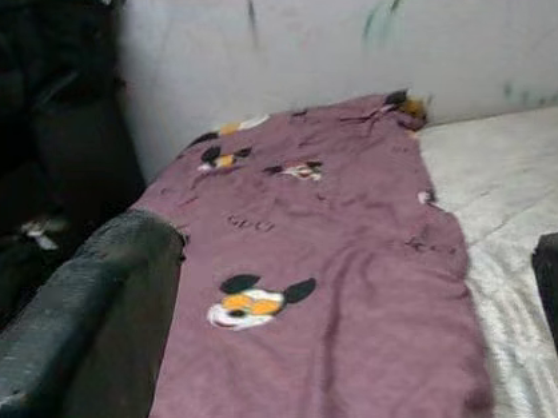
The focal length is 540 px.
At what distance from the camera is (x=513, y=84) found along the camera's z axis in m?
1.262

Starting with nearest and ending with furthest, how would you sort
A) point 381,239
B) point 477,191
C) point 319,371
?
point 319,371
point 381,239
point 477,191

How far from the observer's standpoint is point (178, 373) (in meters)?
0.564

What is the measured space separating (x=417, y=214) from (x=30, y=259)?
809 millimetres

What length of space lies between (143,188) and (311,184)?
0.654 metres

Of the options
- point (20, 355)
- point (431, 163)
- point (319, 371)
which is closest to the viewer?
point (20, 355)

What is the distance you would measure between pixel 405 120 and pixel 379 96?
0.103m

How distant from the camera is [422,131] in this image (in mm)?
1275

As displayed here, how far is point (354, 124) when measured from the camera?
4.141 ft

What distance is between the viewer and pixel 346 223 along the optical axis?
814 millimetres

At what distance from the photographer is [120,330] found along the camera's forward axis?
0.237 ft

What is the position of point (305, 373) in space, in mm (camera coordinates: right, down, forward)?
(25, 154, 507)

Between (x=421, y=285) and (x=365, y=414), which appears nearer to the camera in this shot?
(x=365, y=414)

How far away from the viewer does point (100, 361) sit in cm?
6.7

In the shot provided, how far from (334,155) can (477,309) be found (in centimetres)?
61.0

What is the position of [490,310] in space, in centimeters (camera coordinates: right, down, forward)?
(22.4, 10.8, 55.9)

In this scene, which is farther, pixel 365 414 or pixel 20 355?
pixel 365 414

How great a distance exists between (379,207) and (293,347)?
34.5cm

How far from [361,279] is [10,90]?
0.796 meters

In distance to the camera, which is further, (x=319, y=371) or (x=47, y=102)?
(x=47, y=102)

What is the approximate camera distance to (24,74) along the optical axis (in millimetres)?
1065

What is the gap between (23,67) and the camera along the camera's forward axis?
1062 mm

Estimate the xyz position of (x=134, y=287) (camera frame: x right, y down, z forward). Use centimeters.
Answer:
(-2.0, 1.1, 7.6)
